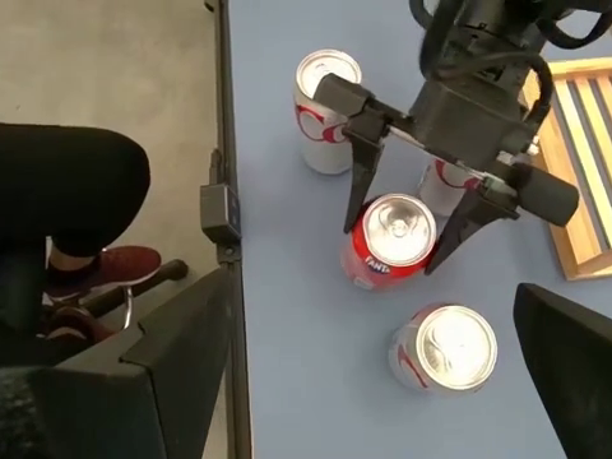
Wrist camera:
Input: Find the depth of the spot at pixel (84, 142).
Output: 80.0 centimeters or so.
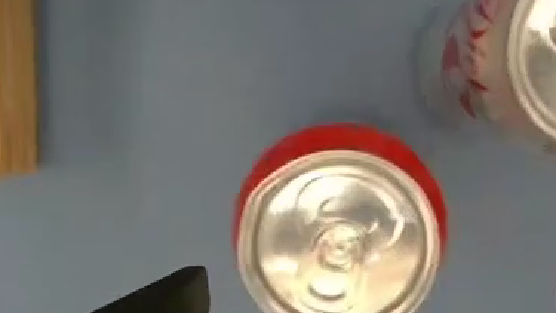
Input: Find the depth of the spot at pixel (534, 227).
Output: 25.2 centimeters or so.
